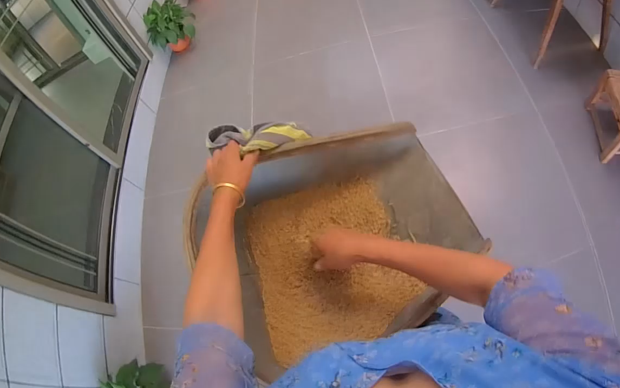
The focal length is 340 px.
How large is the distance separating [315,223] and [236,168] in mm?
234

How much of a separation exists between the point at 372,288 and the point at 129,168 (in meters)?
1.747

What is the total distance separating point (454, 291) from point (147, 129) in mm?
2177

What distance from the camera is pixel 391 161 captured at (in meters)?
0.688

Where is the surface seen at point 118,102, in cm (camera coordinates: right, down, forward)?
(-137.4, -57.8, 202.5)

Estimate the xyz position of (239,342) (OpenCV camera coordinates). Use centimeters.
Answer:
(-8.3, 17.0, 35.0)

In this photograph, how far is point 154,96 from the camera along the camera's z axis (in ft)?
7.160

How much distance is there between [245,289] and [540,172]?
1479mm

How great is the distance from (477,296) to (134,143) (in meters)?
2.095

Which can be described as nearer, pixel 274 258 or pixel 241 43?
pixel 274 258

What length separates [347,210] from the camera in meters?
0.707

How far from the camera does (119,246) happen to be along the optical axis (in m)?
1.651

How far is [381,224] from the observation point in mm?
671

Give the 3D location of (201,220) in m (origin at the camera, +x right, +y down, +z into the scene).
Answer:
(-0.205, 0.055, 0.612)

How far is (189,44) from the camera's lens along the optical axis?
2.371m

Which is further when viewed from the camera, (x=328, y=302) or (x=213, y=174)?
(x=328, y=302)

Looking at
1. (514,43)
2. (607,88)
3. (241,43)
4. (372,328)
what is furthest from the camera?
(241,43)

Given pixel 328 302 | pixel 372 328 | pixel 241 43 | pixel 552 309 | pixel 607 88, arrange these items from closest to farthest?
pixel 552 309 → pixel 372 328 → pixel 328 302 → pixel 607 88 → pixel 241 43

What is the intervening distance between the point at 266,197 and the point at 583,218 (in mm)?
1483

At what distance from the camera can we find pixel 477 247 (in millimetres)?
534

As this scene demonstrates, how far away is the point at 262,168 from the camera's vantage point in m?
0.701

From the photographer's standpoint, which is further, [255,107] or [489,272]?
[255,107]

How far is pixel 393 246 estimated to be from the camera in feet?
1.487
